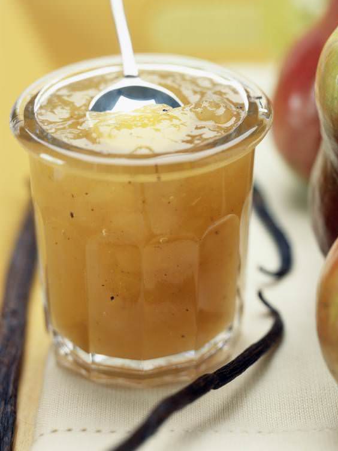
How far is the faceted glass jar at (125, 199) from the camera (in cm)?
41.1
